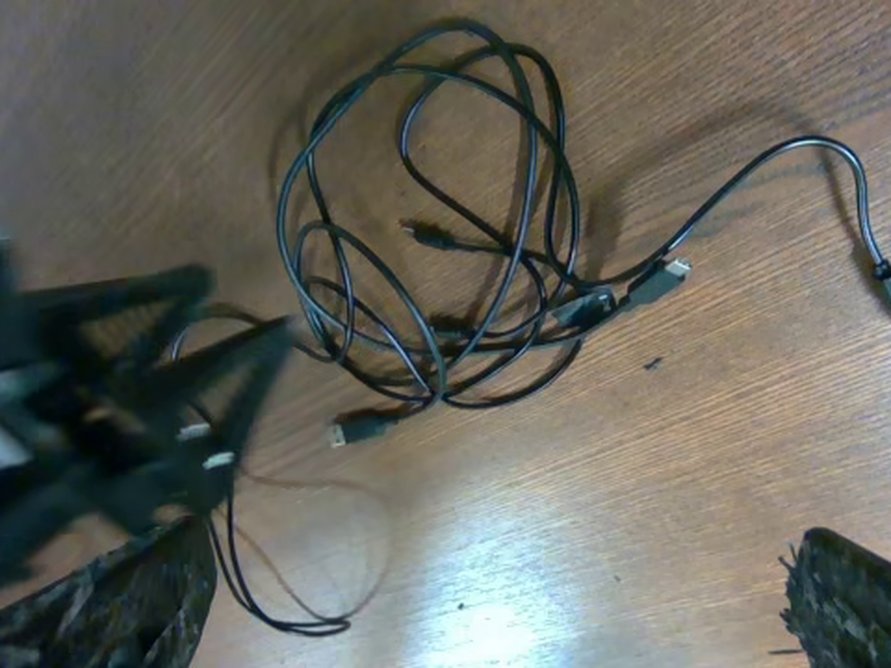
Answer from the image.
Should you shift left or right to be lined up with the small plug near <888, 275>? right
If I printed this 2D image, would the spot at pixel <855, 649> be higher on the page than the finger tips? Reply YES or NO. NO
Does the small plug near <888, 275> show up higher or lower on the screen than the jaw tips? higher
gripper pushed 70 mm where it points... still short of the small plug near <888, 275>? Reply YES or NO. YES
